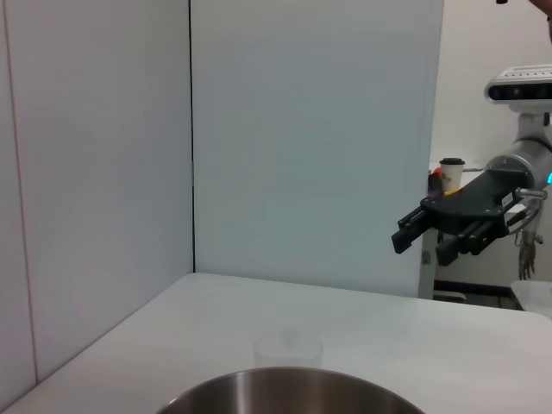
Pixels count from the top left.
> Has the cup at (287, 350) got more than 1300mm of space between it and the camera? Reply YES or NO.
NO
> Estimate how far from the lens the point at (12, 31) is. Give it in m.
0.515
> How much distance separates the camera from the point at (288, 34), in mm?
827
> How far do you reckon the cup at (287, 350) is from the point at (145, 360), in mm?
177
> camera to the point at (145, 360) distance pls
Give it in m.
0.649
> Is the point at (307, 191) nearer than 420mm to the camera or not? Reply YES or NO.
NO
